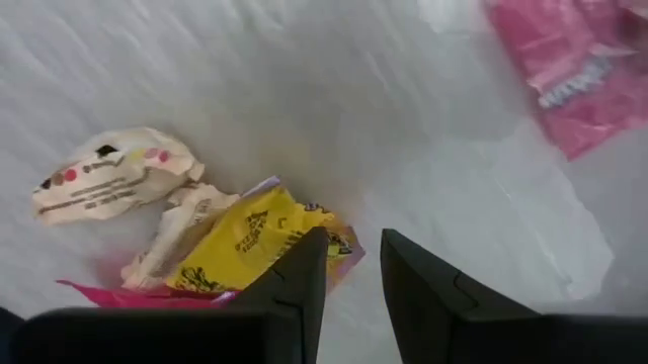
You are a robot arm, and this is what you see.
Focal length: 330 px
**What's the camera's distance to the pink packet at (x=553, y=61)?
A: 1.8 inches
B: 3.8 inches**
B

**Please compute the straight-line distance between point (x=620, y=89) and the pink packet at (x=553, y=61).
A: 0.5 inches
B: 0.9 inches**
B

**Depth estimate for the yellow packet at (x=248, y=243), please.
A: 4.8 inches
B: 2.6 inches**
A

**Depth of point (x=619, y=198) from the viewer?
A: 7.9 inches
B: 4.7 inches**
B

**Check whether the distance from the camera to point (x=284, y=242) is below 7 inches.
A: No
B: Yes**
B

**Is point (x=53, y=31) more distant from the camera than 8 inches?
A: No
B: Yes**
A

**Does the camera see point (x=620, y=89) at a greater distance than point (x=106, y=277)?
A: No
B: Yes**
A

